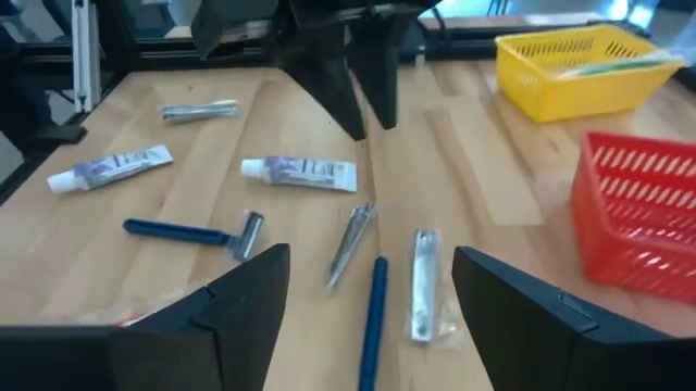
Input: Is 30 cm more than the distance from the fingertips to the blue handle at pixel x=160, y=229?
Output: yes
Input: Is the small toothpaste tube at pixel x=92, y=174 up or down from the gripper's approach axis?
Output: down
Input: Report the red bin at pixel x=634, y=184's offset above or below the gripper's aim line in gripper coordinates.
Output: down by 3.2 cm
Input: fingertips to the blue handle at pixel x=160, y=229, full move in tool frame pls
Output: left by 15.4 cm; down by 6.4 cm; forward by 15.1 cm
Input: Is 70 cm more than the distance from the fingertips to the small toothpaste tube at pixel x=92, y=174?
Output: yes
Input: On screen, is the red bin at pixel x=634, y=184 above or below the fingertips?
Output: above
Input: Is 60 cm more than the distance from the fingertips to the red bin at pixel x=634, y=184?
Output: yes
